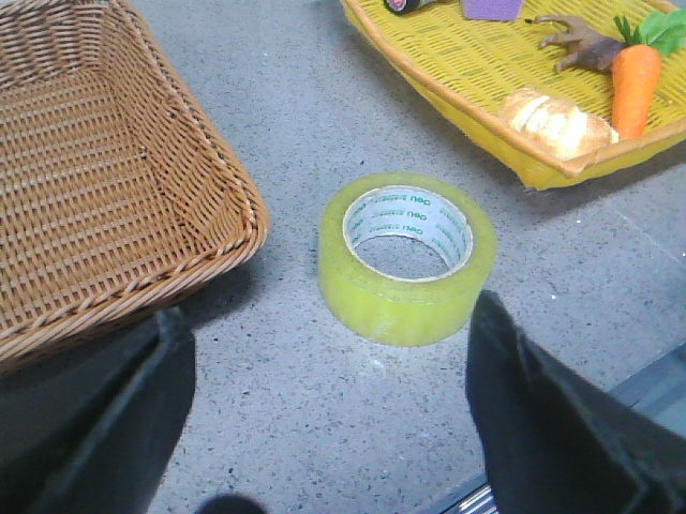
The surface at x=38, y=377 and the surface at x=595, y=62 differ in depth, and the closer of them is the surface at x=38, y=377.
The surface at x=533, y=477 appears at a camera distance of 8.9cm.
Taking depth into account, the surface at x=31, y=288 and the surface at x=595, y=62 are 52.3cm apart.
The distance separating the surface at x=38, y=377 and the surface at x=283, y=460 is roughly 14.7cm.
